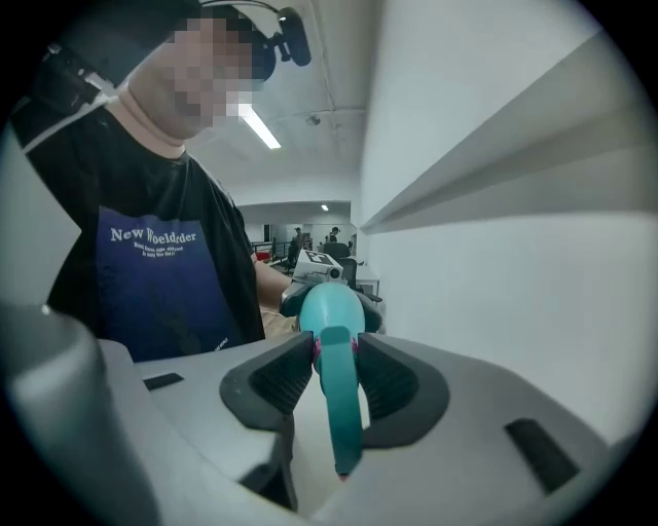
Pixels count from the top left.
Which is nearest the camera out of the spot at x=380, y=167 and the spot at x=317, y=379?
spot at x=317, y=379
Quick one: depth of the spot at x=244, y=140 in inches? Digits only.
102.2
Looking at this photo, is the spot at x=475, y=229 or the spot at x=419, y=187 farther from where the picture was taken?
spot at x=419, y=187
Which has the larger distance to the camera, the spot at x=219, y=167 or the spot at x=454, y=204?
spot at x=219, y=167
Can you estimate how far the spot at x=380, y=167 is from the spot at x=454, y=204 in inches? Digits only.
30.2
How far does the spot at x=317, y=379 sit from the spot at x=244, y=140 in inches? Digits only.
162.4
